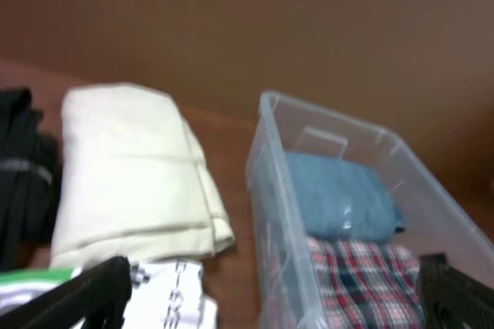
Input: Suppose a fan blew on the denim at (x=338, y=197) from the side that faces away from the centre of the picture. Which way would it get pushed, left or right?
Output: left
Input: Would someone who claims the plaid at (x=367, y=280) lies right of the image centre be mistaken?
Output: no
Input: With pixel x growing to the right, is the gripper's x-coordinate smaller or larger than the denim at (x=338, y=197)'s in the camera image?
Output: smaller
